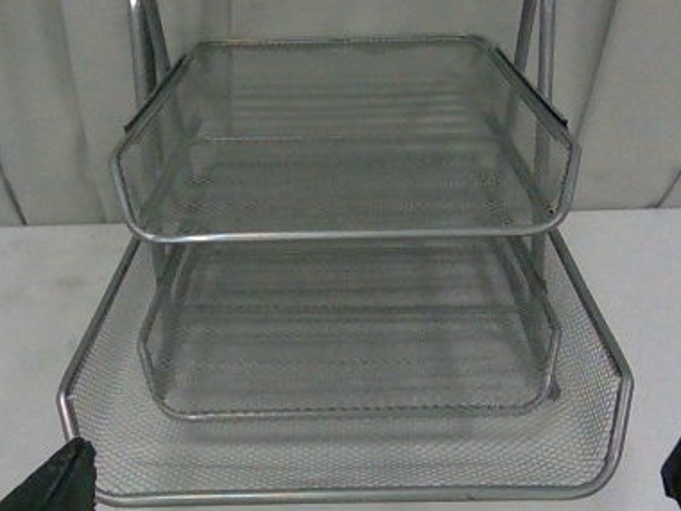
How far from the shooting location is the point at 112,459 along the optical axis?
0.336 metres

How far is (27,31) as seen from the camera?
635mm

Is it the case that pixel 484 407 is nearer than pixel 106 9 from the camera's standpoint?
Yes

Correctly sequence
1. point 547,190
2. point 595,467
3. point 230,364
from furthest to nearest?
1. point 230,364
2. point 547,190
3. point 595,467

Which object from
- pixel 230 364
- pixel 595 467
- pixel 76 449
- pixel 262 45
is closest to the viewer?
pixel 76 449

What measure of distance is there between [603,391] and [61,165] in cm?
57.3

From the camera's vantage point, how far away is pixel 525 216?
17.35 inches

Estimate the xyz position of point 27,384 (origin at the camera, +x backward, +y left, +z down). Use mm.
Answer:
(-526, 238, 98)

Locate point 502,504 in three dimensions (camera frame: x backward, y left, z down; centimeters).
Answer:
(-42.7, -9.7, 14.9)

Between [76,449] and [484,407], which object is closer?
[76,449]

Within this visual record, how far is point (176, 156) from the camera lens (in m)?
0.509

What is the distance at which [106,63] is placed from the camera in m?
0.643

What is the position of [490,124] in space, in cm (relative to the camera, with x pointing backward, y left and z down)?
(-66.6, -13.6, -11.9)

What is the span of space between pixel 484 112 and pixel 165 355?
38.2 centimetres

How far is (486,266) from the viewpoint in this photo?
0.674 m

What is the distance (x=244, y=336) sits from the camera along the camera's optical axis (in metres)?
0.577

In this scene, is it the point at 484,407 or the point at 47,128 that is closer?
the point at 484,407

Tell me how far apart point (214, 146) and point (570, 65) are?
13.53 inches

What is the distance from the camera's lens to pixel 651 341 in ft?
1.886

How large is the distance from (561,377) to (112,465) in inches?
9.50

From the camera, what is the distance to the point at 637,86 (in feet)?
2.268

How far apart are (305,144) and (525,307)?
0.309 metres

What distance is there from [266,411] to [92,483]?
15.79 inches
